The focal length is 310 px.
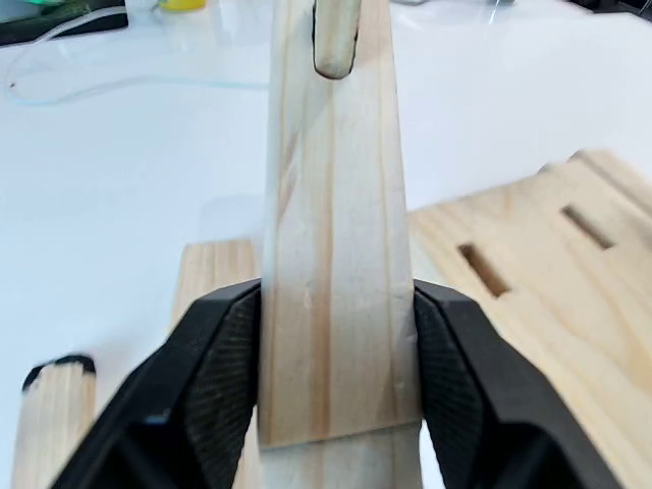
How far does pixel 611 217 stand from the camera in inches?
8.05

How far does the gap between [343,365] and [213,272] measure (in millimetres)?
109

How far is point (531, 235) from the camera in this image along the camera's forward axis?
0.187m

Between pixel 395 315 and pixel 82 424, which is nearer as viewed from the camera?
pixel 395 315

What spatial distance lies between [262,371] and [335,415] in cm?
2.1

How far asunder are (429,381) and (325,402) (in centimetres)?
2.6

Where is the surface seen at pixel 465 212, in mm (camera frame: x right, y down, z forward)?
(84, -35, 195)

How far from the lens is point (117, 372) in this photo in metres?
0.148

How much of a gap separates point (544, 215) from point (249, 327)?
20.4 cm

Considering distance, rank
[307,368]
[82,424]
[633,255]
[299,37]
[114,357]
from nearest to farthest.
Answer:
[307,368] < [299,37] < [82,424] < [114,357] < [633,255]

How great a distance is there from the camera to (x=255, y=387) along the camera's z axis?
8.1cm

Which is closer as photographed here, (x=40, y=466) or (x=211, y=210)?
(x=40, y=466)

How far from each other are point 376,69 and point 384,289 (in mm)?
70

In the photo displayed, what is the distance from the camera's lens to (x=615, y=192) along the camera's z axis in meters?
0.223

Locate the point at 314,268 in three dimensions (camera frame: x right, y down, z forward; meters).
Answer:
(-0.005, 0.000, 0.083)

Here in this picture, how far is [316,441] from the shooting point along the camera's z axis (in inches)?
2.93

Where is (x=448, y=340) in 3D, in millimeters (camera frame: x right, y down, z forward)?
(24, 15, 63)

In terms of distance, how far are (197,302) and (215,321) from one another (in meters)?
0.010

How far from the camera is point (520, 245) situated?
0.595ft

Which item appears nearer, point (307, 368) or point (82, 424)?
point (307, 368)

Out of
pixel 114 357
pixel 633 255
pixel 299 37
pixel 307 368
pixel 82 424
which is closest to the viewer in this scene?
pixel 307 368

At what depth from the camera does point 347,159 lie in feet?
0.298

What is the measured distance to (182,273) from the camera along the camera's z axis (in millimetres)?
161
